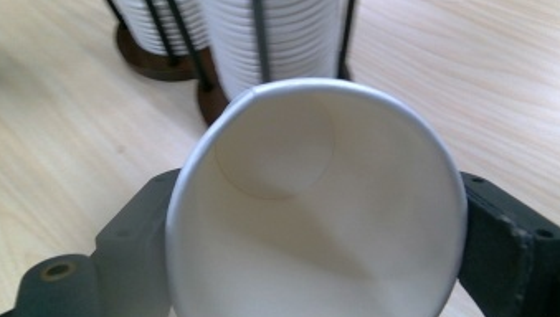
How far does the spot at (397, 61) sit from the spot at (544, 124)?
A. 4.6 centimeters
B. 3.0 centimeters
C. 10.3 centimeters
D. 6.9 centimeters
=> C
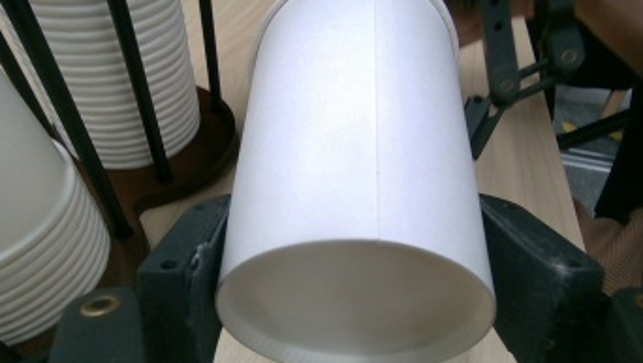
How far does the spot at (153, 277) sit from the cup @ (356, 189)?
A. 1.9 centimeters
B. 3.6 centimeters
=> B
